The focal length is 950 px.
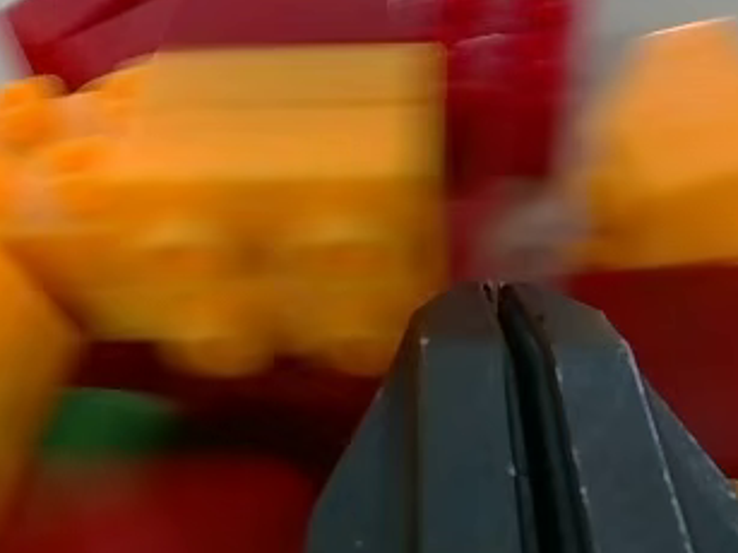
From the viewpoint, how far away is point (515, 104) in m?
0.134

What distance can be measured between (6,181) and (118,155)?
2.0cm

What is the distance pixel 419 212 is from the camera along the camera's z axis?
104 millimetres

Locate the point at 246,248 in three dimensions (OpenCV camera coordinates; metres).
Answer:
(-0.014, -0.003, 0.109)

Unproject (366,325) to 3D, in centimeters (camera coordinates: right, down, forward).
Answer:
(0.0, 0.6, 11.0)

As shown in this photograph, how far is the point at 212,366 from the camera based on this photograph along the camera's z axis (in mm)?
118

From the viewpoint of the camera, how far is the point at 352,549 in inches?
2.40

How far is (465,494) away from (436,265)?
5.3 centimetres

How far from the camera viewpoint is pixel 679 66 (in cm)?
13.2

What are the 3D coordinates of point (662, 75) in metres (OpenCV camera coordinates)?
(0.041, -0.028, 0.131)

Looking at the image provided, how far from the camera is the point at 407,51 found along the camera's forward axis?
11.6cm

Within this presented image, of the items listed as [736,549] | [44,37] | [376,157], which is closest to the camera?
[736,549]

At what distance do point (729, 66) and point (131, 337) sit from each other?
0.295 feet

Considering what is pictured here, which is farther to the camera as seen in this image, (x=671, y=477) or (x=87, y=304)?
(x=87, y=304)

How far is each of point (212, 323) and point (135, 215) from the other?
1.6 centimetres

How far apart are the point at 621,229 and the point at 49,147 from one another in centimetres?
7.5

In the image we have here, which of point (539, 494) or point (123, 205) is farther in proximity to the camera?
point (123, 205)

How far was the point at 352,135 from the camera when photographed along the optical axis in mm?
105

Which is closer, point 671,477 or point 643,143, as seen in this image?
point 671,477

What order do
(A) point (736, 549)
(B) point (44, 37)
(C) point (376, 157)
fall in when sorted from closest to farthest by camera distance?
(A) point (736, 549) → (C) point (376, 157) → (B) point (44, 37)

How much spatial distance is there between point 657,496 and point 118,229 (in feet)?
0.235

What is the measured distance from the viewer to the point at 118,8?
0.155 meters

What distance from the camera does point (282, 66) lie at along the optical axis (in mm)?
116
